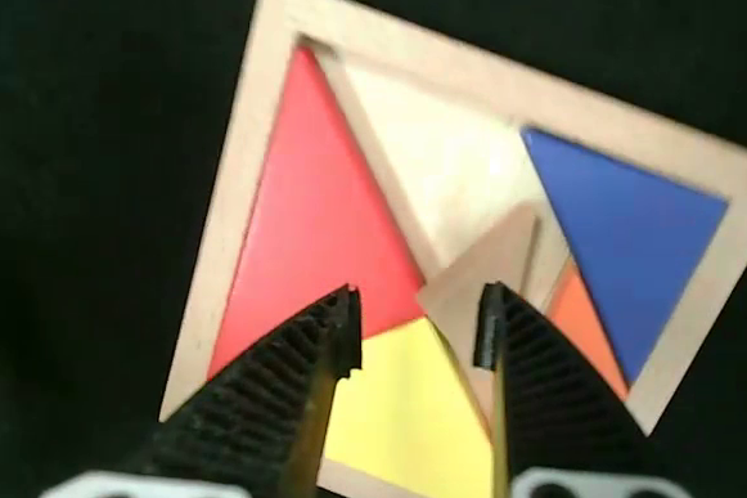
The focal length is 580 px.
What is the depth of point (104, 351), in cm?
16.7
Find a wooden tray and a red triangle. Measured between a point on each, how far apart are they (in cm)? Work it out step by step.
Wooden tray: at (511, 75), depth ≈ 13.1 cm
Red triangle: at (311, 238), depth ≈ 14.5 cm
Gap across the image ≈ 6.0 cm
Depth gap = 14.5 - 13.1 = 1.4 cm
Total distance = sqrt(gap across the image^2 + depth gap^2) = sqrt(6.0^2 + 1.4^2) = 6.2 cm
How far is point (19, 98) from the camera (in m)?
0.150
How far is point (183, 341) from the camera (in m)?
0.157
